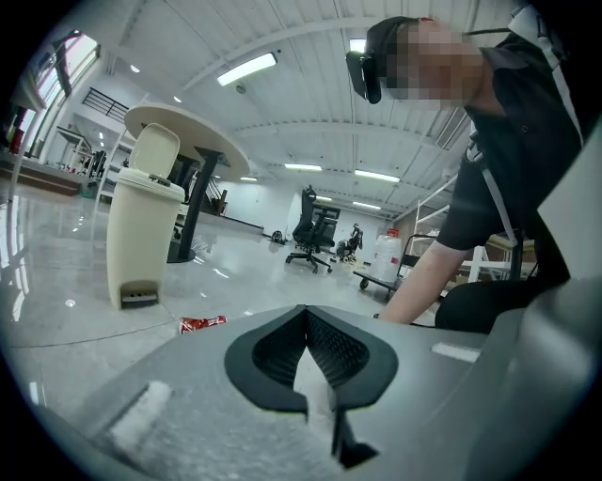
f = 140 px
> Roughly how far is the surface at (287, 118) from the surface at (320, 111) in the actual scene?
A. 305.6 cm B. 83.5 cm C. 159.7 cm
B.
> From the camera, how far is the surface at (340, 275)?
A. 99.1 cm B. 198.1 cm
B.
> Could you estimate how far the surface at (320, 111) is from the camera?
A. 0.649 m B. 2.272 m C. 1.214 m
B.
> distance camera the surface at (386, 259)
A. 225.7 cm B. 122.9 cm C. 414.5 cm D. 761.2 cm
B.
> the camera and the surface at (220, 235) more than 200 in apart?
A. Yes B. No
B.
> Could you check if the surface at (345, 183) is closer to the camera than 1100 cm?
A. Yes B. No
A.
